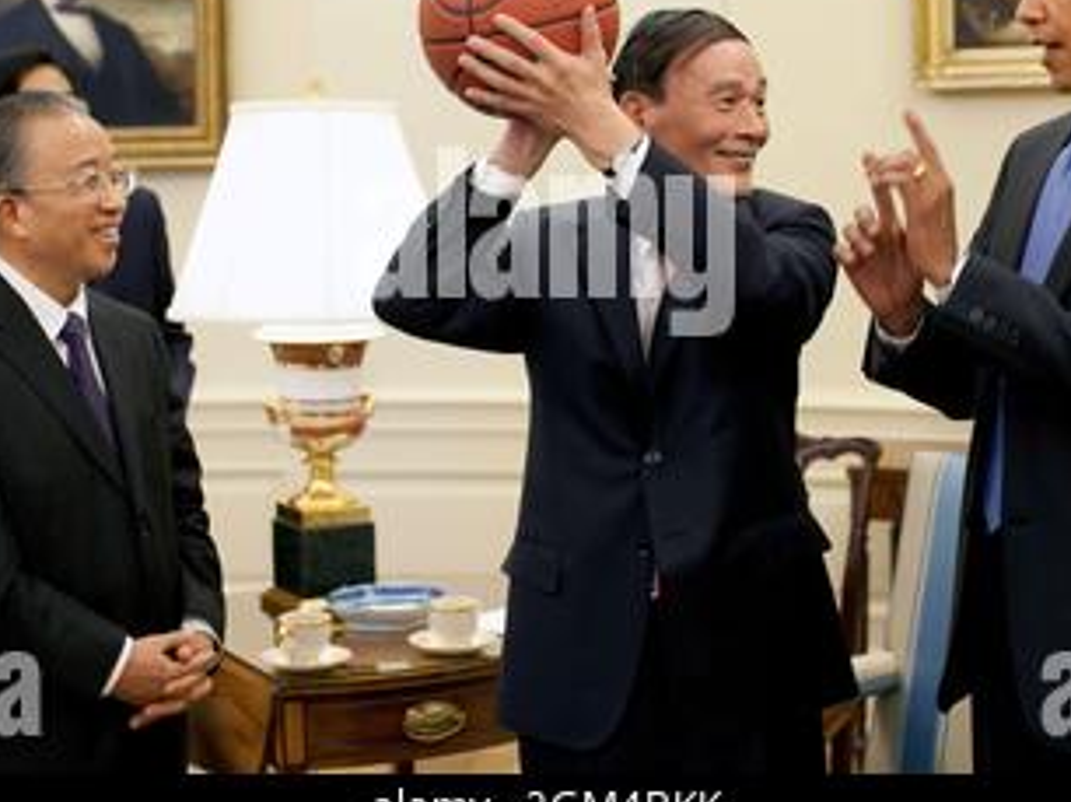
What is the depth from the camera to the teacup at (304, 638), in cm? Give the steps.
Opposite edges: (305, 603), (305, 666)
Real span across the view: about 12.0 cm
Apparent span = 666 - 603 = 63 px
Focal length: about 2000 px
Depth = focal length * real span / apparent span = 2000 * 12.0 / 63 = 381.0 cm
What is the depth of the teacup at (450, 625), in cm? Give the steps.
Opposite edges: (427, 621), (478, 621)
Real span across the view: about 10.1 cm
Apparent span = 478 - 427 = 51 px
Depth = focal length * real span / apparent span = 2000 * 10.1 / 51 = 396.1 cm
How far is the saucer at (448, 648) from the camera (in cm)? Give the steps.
Opposite edges: (407, 641), (498, 644)
Real span across the view: about 17.9 cm
Apparent span = sqrt((498 - 407)^2 + (644 - 641)^2) = 91 px
Depth = focal length * real span / apparent span = 2000 * 17.9 / 91 = 393.4 cm
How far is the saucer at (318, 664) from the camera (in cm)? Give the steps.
Opposite edges: (261, 661), (352, 656)
Real span across the view: about 17.4 cm
Apparent span = sqrt((352 - 261)^2 + (661 - 656)^2) = 91 px
Depth = focal length * real span / apparent span = 2000 * 17.4 / 91 = 382.4 cm
